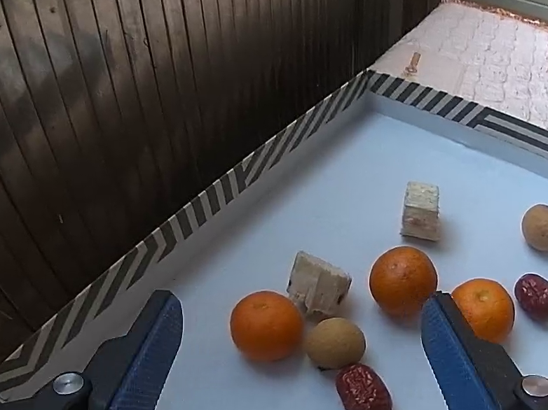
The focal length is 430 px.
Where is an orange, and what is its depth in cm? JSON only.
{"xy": [264, 324], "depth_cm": 17.4}
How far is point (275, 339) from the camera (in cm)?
17.4
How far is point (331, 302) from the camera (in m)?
0.192
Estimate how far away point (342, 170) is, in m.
0.286
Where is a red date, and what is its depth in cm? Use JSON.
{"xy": [361, 391], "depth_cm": 15.9}
